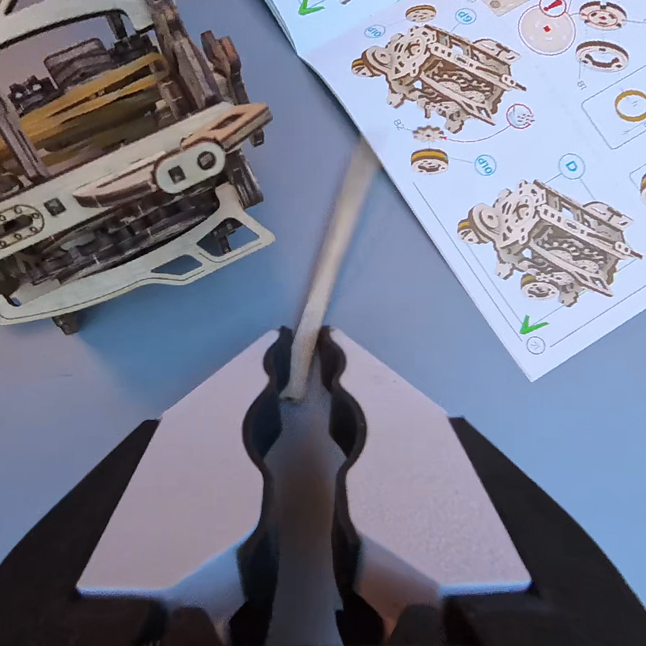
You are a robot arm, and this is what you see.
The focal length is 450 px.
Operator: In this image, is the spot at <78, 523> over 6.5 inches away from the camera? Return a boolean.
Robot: False
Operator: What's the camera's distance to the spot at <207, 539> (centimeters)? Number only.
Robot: 6.7
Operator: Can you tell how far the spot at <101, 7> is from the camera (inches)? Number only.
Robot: 4.5
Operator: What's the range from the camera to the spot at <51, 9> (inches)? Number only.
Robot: 4.4
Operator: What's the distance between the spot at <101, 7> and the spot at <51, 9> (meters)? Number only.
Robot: 0.011
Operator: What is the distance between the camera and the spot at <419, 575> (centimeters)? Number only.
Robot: 6.2
